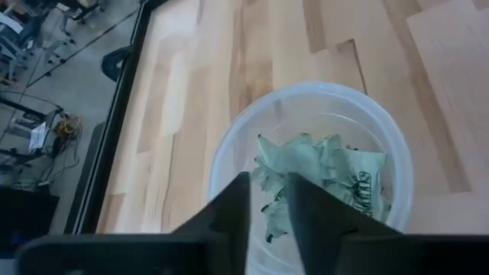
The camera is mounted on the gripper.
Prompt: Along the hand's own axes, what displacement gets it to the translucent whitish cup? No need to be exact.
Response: 1 inch to the right, 1 inch up, 2 inches forward

